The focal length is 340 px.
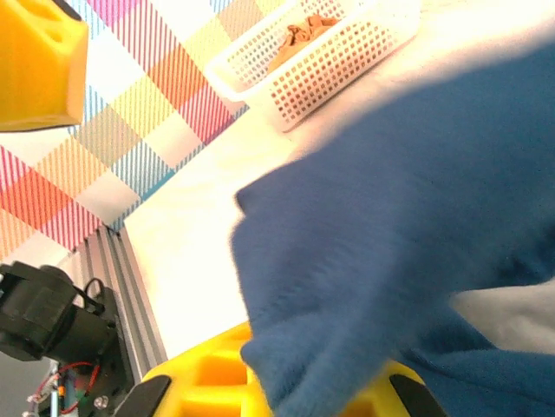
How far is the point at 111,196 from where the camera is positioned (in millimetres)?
675

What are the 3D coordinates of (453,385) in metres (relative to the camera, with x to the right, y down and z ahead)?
(0.102, 0.099, 0.192)

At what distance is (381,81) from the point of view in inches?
20.06

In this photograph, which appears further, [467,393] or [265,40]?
[265,40]

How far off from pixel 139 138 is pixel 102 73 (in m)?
0.127

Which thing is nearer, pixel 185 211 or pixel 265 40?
pixel 185 211

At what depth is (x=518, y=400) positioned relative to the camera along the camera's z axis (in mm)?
175

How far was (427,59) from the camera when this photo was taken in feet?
1.595

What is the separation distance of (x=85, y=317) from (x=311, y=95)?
0.427 m

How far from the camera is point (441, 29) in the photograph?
516mm

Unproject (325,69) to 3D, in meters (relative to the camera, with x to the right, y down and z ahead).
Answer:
(0.076, -0.203, 0.494)

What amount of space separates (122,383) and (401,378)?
1.295ft

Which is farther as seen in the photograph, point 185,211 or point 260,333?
point 185,211

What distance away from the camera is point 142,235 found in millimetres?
575

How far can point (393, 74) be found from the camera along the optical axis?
1.658 ft

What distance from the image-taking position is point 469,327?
0.210 m

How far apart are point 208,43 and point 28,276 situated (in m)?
0.511
